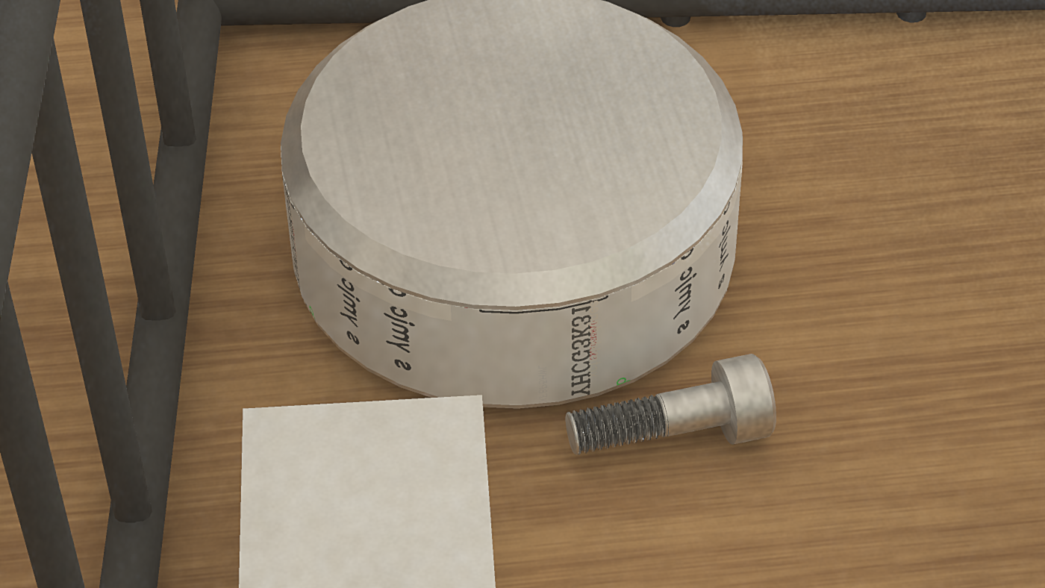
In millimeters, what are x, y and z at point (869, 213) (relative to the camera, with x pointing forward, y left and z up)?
(457, -68, 16)

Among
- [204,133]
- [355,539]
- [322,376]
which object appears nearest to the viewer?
[355,539]

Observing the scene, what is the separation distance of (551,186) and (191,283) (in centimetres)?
7.4

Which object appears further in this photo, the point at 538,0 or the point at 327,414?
the point at 538,0

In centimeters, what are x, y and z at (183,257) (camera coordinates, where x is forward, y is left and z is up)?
(43.7, 6.4, 0.7)

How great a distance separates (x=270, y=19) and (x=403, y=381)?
107mm

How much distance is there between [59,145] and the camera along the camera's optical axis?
0.33m

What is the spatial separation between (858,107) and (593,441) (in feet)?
0.37

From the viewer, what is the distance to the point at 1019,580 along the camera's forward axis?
39.6cm

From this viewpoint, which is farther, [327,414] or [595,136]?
[595,136]

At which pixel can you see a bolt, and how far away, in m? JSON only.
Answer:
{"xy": [685, 410], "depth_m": 0.409}

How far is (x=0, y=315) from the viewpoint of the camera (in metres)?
0.28

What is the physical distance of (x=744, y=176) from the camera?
18.28 inches

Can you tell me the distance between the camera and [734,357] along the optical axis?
41.3 cm

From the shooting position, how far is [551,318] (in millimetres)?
402

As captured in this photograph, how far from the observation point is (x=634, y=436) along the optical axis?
409mm

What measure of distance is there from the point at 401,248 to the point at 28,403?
0.11 meters

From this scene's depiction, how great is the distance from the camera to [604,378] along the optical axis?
417 mm
